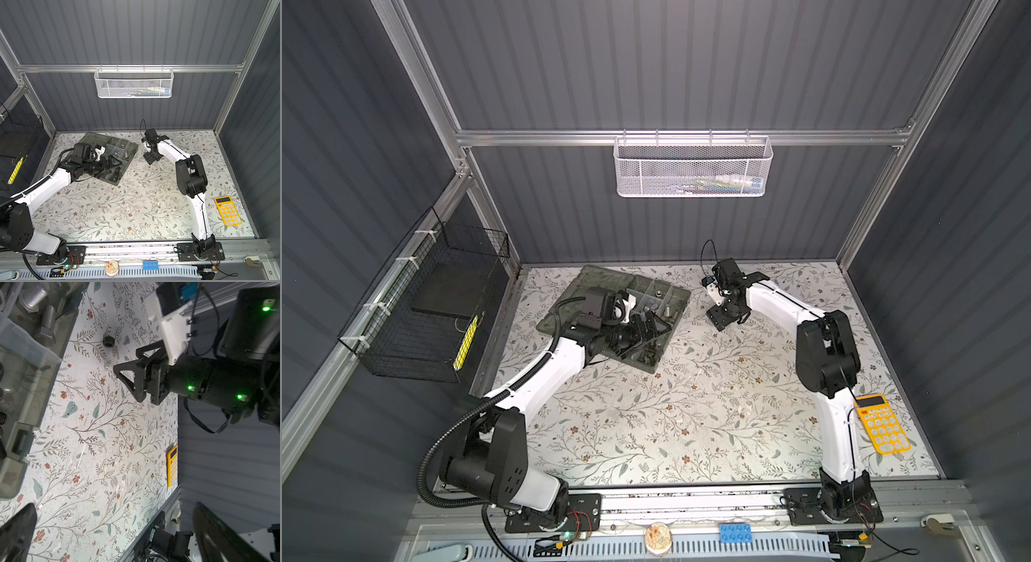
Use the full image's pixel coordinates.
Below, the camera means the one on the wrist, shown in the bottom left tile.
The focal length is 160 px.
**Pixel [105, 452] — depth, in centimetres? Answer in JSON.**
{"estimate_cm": 32.8}

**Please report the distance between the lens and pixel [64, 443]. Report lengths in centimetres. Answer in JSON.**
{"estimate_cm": 23.9}

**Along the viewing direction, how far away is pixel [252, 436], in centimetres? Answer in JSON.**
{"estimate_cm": 65.2}

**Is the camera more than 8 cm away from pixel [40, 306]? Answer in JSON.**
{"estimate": true}

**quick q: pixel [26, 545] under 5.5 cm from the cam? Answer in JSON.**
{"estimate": false}

